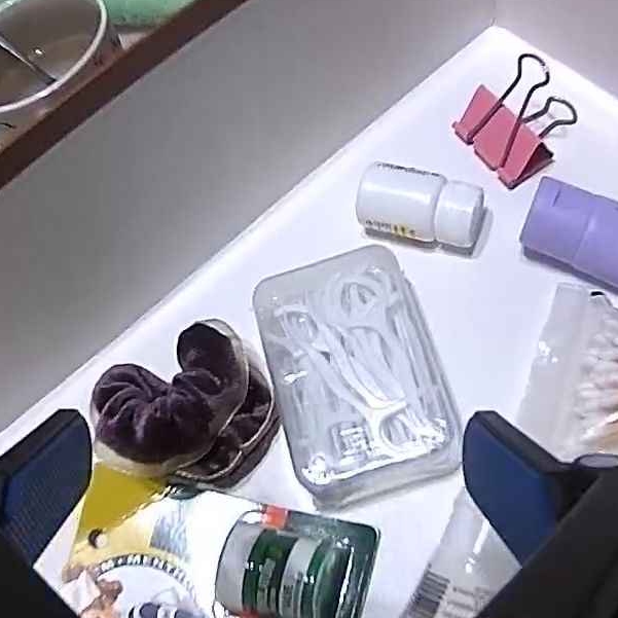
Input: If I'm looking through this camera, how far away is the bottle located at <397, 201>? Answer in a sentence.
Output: The estimated depth of the bottle located at <397, 201> from the camera is 0.297m.
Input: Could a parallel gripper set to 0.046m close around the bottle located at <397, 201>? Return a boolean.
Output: true
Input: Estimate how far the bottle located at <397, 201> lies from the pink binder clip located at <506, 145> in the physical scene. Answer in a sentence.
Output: The actual distance between the pink binder clip located at <506, 145> and the bottle located at <397, 201> is close to 0.059m.
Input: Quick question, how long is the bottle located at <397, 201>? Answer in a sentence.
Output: In real life, the bottle located at <397, 201> is about 0.050m long.
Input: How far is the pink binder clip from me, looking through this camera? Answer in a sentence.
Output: Relative to the camera, the pink binder clip sits at a depth of 0.314m.
